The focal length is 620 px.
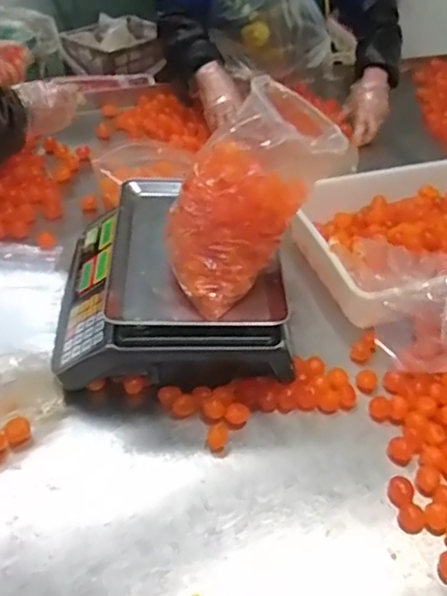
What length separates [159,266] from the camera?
33.67 inches

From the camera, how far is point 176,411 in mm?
830

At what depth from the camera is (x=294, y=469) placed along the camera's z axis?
2.544 ft

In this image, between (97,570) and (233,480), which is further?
(233,480)

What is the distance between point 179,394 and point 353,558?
297 millimetres

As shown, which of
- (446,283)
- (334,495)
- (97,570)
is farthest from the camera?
(446,283)

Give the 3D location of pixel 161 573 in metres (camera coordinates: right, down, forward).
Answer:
(-0.068, 0.299, 0.681)

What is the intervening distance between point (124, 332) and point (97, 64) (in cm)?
207.9

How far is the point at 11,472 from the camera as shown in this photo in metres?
0.76

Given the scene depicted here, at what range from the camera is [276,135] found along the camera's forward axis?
696 millimetres

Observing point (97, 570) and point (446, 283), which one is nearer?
point (97, 570)

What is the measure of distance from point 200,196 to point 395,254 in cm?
33.3

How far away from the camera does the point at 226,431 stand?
815mm

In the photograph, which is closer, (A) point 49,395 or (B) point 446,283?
(A) point 49,395

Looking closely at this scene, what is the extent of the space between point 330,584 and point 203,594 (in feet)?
0.47

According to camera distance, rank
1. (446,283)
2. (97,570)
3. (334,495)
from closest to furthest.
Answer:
(97,570) < (334,495) < (446,283)

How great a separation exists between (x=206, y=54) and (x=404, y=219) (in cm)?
56.8

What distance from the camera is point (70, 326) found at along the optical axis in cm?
88.1

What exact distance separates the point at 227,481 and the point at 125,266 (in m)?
0.32

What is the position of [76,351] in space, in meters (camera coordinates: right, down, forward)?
(-0.195, 0.071, 0.834)

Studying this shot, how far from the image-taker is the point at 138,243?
35.32 inches

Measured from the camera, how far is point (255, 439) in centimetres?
80.7

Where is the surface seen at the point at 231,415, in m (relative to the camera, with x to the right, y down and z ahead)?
(0.011, 0.156, 0.827)
